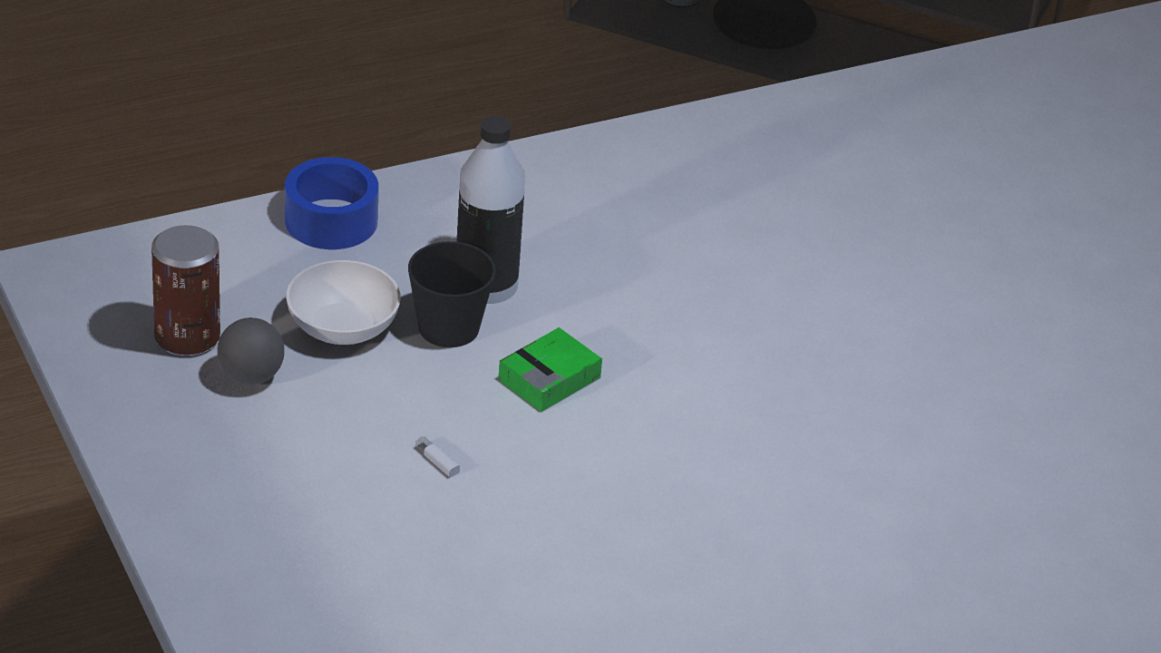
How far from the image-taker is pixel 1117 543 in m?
2.836

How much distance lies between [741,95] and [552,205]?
31.2 cm

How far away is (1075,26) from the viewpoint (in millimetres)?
3528

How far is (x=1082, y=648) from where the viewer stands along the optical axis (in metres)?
2.724

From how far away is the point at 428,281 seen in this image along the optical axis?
3.011m

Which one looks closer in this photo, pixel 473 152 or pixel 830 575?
pixel 830 575

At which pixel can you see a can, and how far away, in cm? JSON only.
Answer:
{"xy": [186, 290], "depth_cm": 289.7}

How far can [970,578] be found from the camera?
2.785m

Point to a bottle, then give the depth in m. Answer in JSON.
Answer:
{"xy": [493, 205], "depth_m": 2.969}

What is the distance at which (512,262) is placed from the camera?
9.946 feet

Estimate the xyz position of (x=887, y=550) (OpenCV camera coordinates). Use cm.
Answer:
(29.3, 21.5, 280.6)

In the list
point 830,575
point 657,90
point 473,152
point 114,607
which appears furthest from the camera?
point 657,90

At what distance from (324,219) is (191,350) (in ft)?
0.736

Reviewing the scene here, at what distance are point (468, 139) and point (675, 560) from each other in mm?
1852

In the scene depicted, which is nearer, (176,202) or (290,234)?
(290,234)

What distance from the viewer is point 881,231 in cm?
319.1

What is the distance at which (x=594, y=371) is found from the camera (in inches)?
116.44

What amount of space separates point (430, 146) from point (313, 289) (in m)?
1.514

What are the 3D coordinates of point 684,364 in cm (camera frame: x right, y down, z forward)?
(10.6, 3.8, 299.8)
